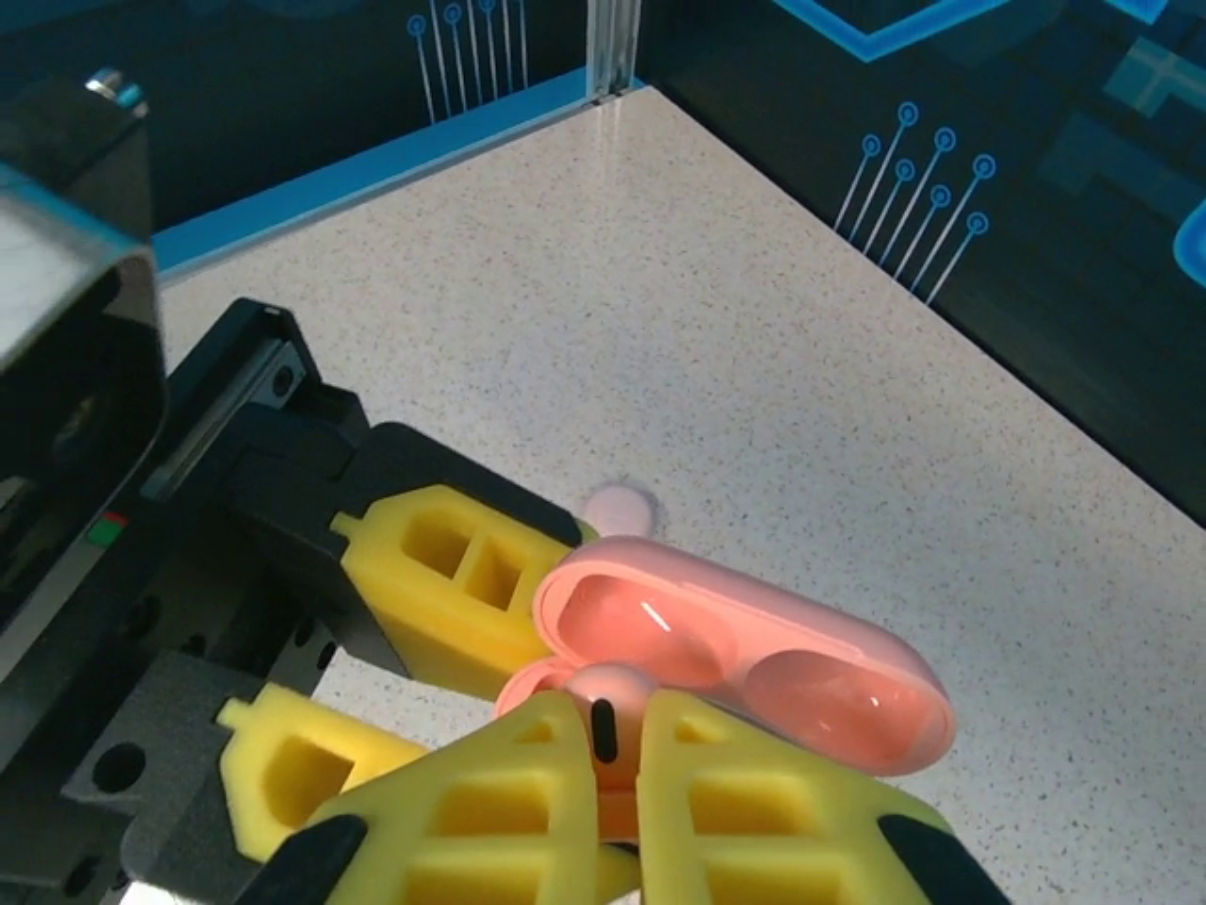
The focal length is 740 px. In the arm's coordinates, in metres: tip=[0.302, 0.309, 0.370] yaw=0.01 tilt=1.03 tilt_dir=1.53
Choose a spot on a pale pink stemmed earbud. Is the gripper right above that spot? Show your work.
Pale pink stemmed earbud: pixel (600, 689)
Going straight down, the gripper lands at: (566, 881)
Error right in the image ≈ -0.002 m
Error up in the image ≈ 0.004 m
Image right, in the arm's axes = (cos(yaw), sin(yaw)) = (cos(0.01), sin(0.01)) = (1.000, 0.010)
Image up, in the arm's axes = (-sin(yaw), cos(yaw)) = (-0.010, 1.000)
Move = error right × image right + error up × image up = -0.002 × (1.000, 0.010) + 0.004 × (-0.010, 1.000) = (-0.002, 0.004) m
Goal = tip + move = (0.302, 0.309) + (-0.002, 0.004) = (0.300, 0.313) m
Length of the move = √((-0.002)² + 0.004²) = 0.004 m
Lined up (within 0.02 m)? 0.004 < 0.02, so yes
